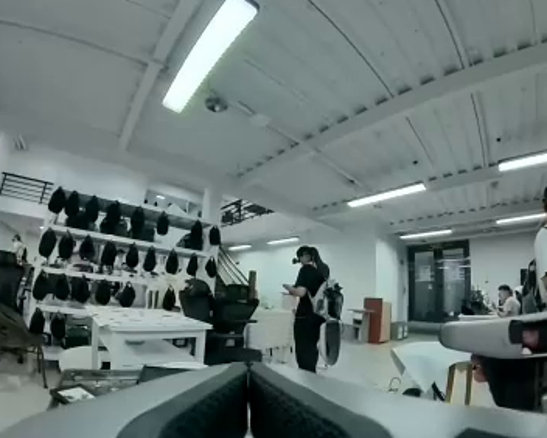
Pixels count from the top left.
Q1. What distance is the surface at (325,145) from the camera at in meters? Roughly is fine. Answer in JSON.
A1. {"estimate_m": 2.7}

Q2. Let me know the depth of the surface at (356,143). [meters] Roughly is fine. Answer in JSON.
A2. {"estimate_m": 2.9}

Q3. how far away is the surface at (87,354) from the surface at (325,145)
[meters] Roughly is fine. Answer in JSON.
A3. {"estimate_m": 3.4}

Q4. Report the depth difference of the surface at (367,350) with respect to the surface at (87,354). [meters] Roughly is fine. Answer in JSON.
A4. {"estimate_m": 2.2}

